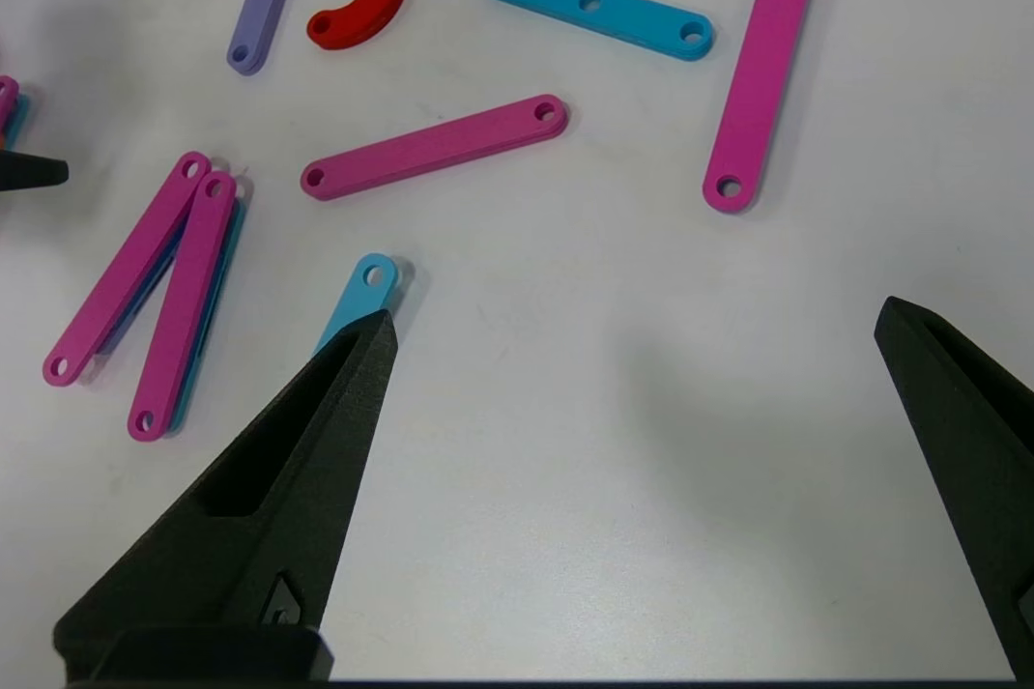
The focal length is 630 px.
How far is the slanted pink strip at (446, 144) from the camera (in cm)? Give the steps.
Real span ≈ 13.0 cm
Endpoints: (300, 185), (568, 110)
Span in pixels = √((568 − 300)² + (185 − 110)²) = 278 px
Depth = focal length × real span / span in pixels = 630 × 13.0 / 278 = 29.5 cm
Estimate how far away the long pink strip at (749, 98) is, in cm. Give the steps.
Real span ≈ 2.1 cm
Endpoints: (729, 92), (780, 107)
Span in pixels = √((780 − 729)² + (107 − 92)²) = 53 px
Depth = focal length × real span / span in pixels = 630 × 2.1 / 53 = 25.0 cm
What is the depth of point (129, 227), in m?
0.320
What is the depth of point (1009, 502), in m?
0.084
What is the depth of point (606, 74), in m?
0.276
